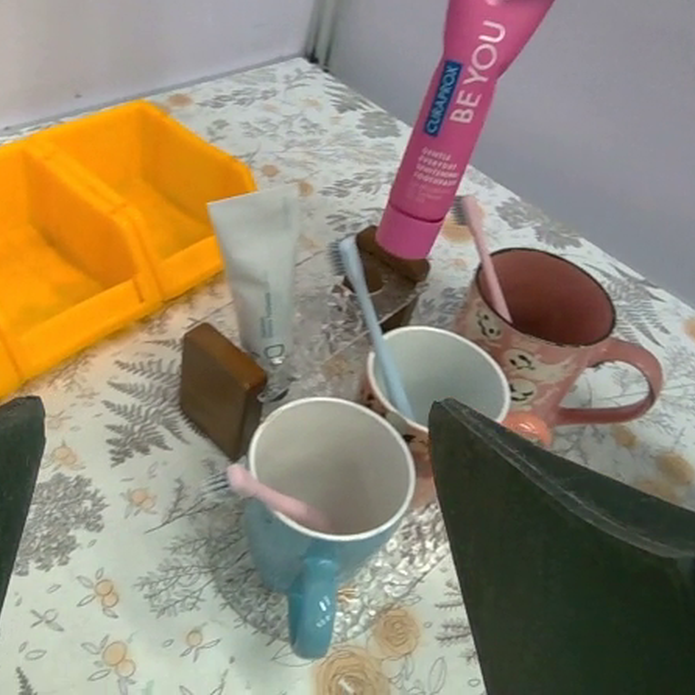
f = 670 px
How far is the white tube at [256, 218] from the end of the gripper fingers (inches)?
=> 8.7 in
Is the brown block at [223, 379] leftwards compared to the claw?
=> yes
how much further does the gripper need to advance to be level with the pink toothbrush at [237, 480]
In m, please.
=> 0.064 m
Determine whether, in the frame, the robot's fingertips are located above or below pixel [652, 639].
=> above
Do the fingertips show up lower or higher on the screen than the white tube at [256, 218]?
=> lower
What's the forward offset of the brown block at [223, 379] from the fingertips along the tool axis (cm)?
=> 15.7 cm
